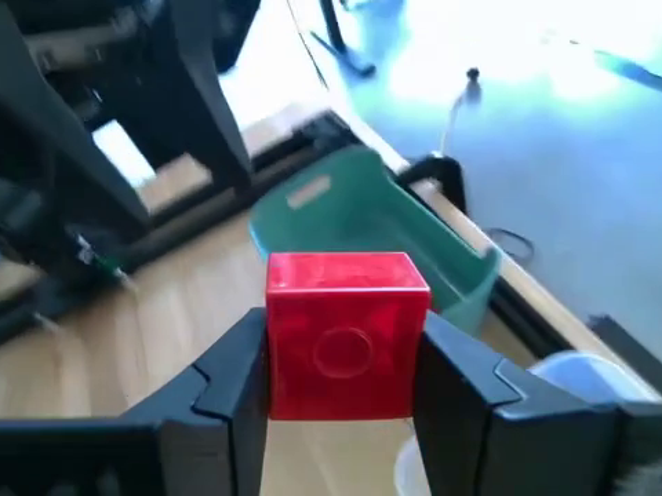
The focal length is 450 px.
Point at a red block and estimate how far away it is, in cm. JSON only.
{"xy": [348, 298], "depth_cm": 8.6}
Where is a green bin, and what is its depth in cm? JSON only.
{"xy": [339, 208], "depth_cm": 46.6}
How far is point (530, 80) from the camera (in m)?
1.824
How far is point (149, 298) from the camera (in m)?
0.522
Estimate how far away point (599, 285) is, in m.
1.200
